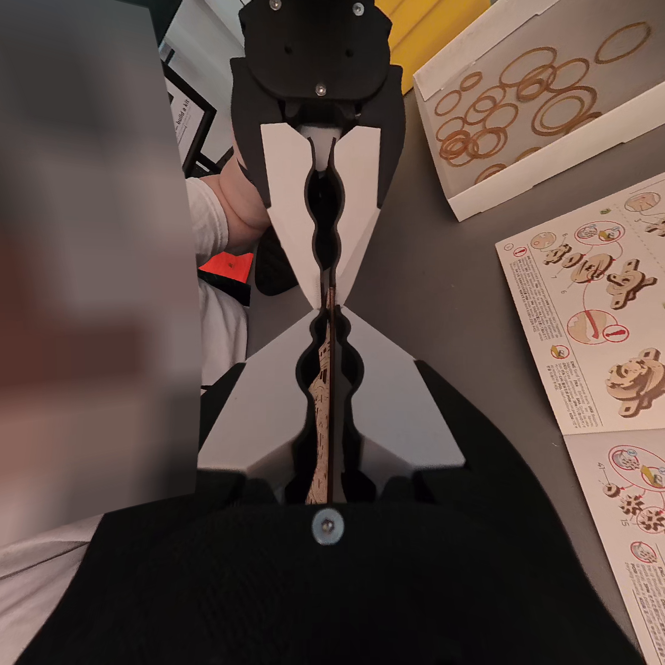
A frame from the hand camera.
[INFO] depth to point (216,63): 79.6 inches
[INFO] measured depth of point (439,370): 9.1 inches
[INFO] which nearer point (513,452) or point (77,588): Point (77,588)
